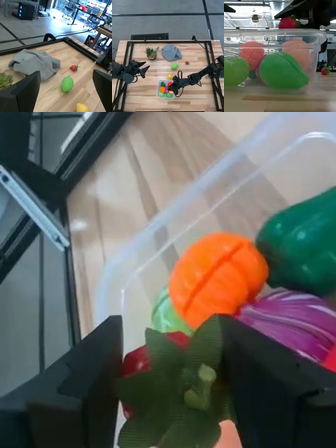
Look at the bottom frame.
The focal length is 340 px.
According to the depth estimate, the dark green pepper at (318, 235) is 146 mm from the camera.
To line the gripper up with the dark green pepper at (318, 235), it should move 69 mm right and 19 mm up.
